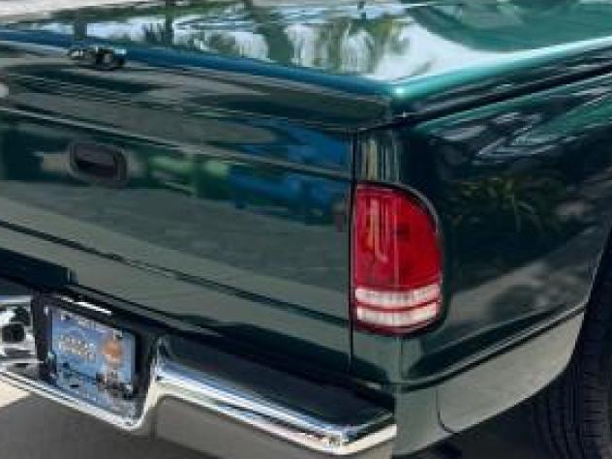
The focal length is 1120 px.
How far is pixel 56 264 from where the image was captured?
123 inches

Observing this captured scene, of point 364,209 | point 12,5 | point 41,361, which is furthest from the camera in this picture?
point 12,5

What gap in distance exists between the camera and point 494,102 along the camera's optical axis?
2.58 metres

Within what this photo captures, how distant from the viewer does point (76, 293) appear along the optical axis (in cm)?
309

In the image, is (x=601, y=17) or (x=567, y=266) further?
(x=601, y=17)

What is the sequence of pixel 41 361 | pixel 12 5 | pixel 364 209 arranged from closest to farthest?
1. pixel 364 209
2. pixel 41 361
3. pixel 12 5

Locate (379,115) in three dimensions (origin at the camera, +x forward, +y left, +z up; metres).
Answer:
(2.33, -0.15, 0.24)

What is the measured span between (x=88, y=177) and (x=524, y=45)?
3.88 ft

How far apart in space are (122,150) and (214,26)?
63cm

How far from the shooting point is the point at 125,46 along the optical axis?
9.27 ft

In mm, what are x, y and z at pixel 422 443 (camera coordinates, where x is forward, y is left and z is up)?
(2555, -266, -485)

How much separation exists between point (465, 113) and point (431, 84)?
0.37 feet

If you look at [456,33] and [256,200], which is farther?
[456,33]

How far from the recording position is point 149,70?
2.72 meters

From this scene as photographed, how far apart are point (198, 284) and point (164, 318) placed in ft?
0.60

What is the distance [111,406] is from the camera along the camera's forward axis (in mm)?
2899

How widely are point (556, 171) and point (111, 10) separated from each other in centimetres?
175

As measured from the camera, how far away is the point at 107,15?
359 cm

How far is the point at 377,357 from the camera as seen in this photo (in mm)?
2448

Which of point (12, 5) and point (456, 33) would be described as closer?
point (456, 33)

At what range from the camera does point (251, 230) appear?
8.45 ft

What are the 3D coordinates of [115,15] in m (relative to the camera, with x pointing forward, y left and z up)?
(3.56, 0.59, 0.67)

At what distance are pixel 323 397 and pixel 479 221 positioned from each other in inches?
20.4
